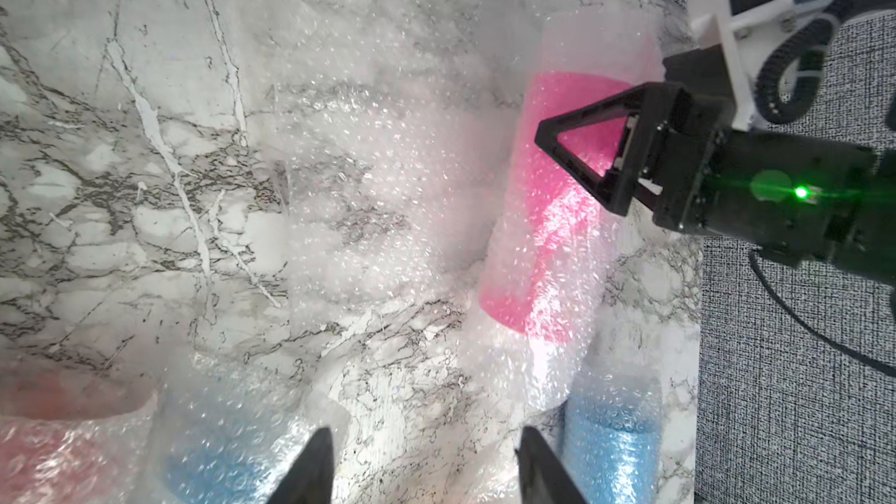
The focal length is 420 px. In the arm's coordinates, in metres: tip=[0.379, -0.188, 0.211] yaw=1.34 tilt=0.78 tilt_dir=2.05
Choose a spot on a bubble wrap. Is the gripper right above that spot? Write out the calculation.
Bubble wrap: pixel (233, 428)
Spot straight below the gripper: (225, 303)
Error right in the picture ≈ -0.008 m
Error up in the picture ≈ -0.047 m
Picture right, in the arm's axes = (cos(yaw), sin(yaw)) = (cos(1.34), sin(1.34)) = (0.229, 0.973)
Picture up, in the arm's axes = (-sin(yaw), cos(yaw)) = (-0.973, 0.229)
Move = error right * picture right + error up * picture up = -0.008 * (0.229, 0.973) + (-0.047) * (-0.973, 0.229) = (0.044, -0.019) m
New position = tip + move = (0.379, -0.188) + (0.044, -0.019) = (0.423, -0.207) m
Length of the move = sqrt(0.044^2 + (-0.019)^2) = 0.048 m
Lined up (within 0.02 m)? 0.048 >= 0.02, so no
